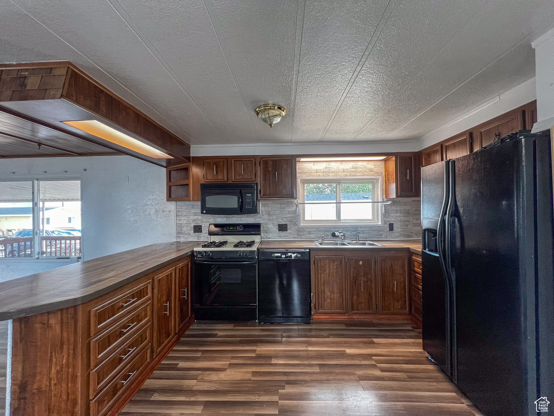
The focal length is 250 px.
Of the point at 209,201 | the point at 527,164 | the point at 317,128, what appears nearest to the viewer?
the point at 527,164

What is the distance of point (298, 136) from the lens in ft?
10.5

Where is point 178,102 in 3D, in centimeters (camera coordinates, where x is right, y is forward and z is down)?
(-86, 213, -91)

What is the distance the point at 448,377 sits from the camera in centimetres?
195

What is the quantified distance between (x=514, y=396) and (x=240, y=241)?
2.85 meters

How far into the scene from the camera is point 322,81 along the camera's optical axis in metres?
1.81

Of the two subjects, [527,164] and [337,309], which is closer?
[527,164]

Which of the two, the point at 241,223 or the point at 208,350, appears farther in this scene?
the point at 241,223

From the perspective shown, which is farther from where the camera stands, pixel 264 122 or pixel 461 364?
pixel 264 122

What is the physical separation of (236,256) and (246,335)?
0.88m

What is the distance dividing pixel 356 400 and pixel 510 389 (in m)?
0.88

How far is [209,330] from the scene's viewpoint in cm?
280

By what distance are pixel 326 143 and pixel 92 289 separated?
3.09 metres

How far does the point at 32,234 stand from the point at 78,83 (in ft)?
10.9

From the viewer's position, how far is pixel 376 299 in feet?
9.94

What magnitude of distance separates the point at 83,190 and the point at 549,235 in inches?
192

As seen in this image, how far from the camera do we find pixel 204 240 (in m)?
3.74

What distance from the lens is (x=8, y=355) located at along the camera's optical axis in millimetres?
1273

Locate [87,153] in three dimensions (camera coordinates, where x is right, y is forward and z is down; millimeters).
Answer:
(-2784, 3607, -797)

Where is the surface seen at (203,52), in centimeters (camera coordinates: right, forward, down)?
(-43, 144, -91)

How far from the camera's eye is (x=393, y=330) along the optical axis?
9.13 ft

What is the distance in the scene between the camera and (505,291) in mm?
1334

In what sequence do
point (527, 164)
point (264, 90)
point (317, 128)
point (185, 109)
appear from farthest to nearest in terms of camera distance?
point (317, 128) > point (185, 109) > point (264, 90) > point (527, 164)
